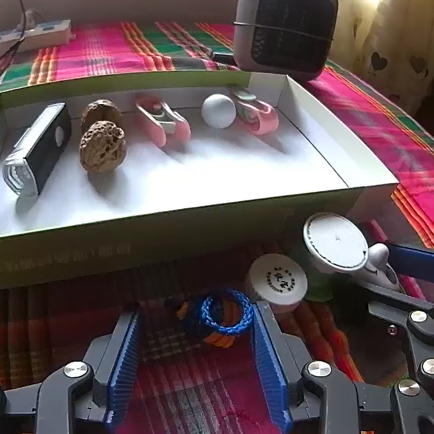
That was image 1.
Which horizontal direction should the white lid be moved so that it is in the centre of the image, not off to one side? left
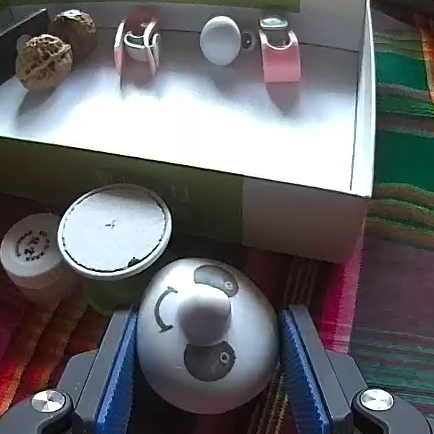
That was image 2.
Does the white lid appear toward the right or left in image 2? left
